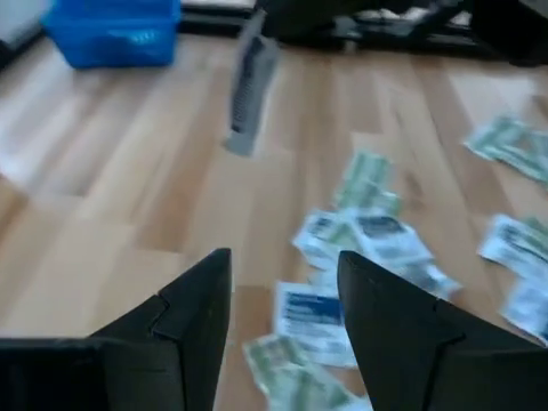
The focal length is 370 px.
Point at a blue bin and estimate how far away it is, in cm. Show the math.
Location: (110, 33)
Edge pixels: (48, 34), (175, 34)
Size in the image = 175 - 48 = 127 px
Real size ≈ 14.3 cm
Distance = focal length * real size / size in the image = 370 * 14.3 / 127 = 41.7 cm
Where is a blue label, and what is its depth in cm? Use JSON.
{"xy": [307, 308], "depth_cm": 23.9}
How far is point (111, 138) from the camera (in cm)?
36.1
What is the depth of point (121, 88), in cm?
42.8
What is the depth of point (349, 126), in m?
0.387
